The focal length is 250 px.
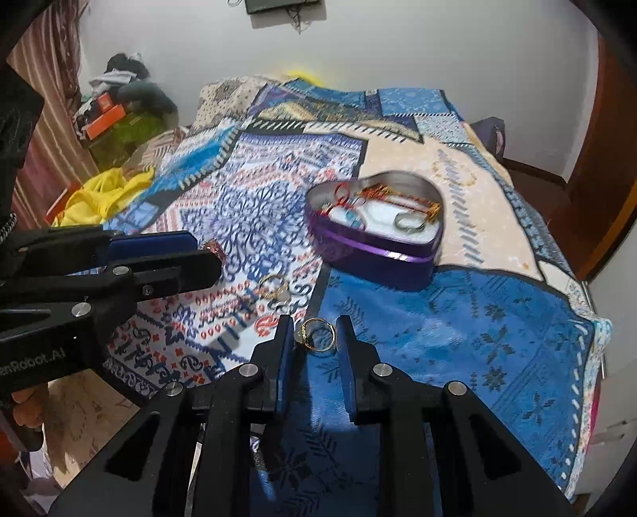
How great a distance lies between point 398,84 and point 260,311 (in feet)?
4.712

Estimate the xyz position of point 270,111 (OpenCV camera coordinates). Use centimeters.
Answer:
(-5.9, -22.3, 31.0)

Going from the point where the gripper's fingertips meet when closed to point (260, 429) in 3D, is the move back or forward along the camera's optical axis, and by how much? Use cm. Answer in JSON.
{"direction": "back", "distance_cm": 3.8}

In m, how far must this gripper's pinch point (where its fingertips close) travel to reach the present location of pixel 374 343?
0.034

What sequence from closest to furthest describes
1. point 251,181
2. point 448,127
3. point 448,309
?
point 448,309 → point 251,181 → point 448,127

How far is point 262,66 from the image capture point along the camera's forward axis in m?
1.049

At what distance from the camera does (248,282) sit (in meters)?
0.161

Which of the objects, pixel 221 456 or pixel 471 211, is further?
pixel 471 211

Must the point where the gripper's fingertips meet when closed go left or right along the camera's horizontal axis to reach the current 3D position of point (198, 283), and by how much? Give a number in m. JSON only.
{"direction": "left", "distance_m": 0.053}

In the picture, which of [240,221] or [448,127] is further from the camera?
[448,127]

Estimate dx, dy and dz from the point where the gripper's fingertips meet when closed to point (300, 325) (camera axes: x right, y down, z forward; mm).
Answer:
(-7, -2, 6)

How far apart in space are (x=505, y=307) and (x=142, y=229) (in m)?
0.279

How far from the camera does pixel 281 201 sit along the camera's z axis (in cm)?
21.4

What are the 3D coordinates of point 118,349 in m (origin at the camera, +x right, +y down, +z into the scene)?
(-0.119, 0.053, 0.111)

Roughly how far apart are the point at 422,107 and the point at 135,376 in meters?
0.750

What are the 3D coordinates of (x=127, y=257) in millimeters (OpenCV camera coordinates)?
(-93, -3, 100)

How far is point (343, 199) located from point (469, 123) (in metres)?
1.521

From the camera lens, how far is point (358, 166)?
244 millimetres

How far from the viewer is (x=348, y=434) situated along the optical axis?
0.090 meters

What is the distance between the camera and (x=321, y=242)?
0.156 meters

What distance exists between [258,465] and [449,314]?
12.0cm

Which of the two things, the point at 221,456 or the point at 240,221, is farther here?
the point at 240,221

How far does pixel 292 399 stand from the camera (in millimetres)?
104

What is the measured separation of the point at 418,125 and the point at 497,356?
57.5 centimetres

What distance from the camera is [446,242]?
15.8 centimetres

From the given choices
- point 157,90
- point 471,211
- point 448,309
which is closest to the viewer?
point 448,309

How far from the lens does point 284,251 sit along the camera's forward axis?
0.580 ft
